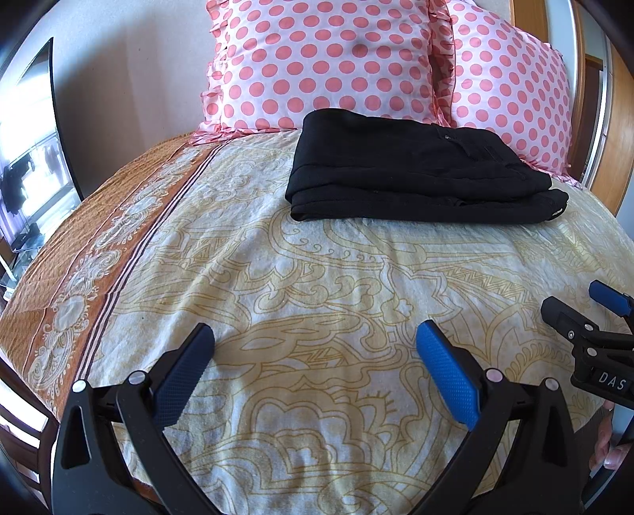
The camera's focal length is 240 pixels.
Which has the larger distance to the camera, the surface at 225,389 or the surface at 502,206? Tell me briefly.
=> Looks like the surface at 502,206.
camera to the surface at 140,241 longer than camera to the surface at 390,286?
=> yep
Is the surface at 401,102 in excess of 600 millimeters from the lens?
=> nope
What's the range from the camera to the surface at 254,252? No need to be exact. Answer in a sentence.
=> The camera is 160 millimeters from the surface at 254,252.
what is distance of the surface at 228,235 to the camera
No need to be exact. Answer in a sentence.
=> The surface at 228,235 sits about 177 millimeters away.
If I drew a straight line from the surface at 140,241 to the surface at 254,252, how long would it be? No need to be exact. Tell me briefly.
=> About 116 millimeters apart.
